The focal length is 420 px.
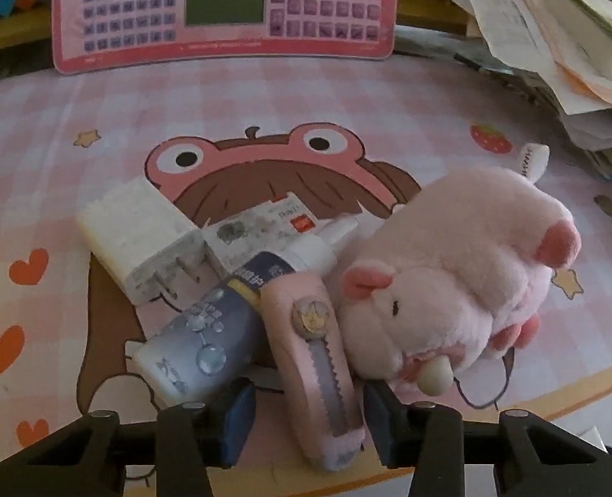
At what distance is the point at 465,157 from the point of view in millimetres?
292

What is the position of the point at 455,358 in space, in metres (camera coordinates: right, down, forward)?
(0.054, 0.040, 0.143)

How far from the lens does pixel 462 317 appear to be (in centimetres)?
14.0

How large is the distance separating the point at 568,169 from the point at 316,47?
24.8 centimetres

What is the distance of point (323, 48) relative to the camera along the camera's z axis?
35.9 centimetres

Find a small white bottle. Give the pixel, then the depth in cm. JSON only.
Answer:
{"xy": [312, 247], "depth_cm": 18.2}

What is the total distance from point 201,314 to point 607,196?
33.9cm

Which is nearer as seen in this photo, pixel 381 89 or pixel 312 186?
pixel 312 186

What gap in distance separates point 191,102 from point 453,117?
209 millimetres

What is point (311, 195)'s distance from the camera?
0.244m

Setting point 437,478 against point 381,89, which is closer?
point 437,478

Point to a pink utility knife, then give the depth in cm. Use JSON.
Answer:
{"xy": [317, 376], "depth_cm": 14.4}

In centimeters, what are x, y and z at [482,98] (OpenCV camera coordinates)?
(16.6, -14.6, 36.0)

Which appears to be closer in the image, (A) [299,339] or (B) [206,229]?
(A) [299,339]

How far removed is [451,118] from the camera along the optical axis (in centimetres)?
32.5

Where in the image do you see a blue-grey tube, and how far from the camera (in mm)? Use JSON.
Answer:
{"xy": [204, 340], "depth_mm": 146}

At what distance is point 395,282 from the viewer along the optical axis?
14.9 centimetres

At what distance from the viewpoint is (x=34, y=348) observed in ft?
0.539

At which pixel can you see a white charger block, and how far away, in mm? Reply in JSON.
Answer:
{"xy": [143, 240], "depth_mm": 178}

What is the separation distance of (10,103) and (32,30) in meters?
0.097

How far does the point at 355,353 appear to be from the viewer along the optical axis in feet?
0.491

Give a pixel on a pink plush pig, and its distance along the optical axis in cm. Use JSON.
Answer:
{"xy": [459, 278], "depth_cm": 14.4}
